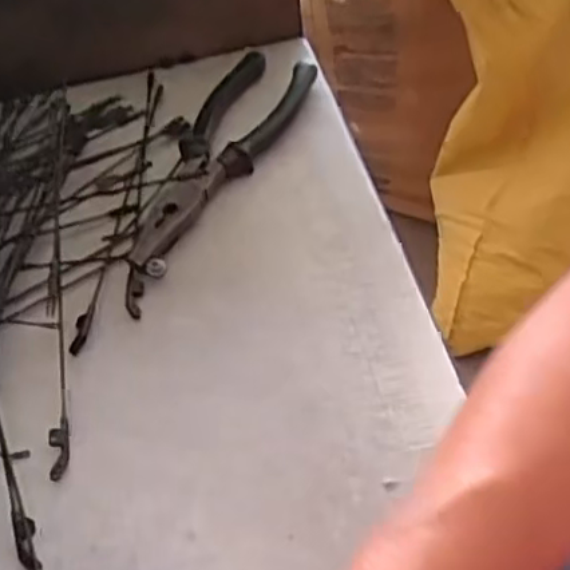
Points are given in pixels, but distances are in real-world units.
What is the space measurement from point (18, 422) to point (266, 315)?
0.126m

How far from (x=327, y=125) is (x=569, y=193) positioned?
0.659m

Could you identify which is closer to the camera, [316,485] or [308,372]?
[316,485]

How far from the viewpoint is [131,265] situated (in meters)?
0.413

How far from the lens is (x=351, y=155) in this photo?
469 mm

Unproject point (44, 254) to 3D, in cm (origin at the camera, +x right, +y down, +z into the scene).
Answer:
(-12.9, -1.6, 44.0)

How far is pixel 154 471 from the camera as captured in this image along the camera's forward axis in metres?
0.352

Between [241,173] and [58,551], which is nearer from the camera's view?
[58,551]

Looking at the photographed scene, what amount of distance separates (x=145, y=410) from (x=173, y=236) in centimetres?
10.0

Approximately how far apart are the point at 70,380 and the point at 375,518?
153 mm

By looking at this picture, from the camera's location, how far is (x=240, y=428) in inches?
14.47

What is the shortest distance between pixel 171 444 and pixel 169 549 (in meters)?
0.047

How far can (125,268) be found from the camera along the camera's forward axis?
421 millimetres

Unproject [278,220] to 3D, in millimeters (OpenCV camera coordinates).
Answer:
(-3, -35, 447)

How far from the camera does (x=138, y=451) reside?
0.360 m

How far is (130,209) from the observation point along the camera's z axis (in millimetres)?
453

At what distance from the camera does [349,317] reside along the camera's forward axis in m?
0.401

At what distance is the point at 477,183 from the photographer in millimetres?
1230

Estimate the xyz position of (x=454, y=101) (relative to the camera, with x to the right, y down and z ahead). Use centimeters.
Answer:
(24.2, -26.3, 119.3)

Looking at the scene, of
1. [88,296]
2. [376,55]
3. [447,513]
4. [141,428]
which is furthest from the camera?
[376,55]

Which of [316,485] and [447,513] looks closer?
[447,513]

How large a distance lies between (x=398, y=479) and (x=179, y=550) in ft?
0.300

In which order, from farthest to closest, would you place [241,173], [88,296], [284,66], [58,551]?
[284,66] > [241,173] > [88,296] > [58,551]
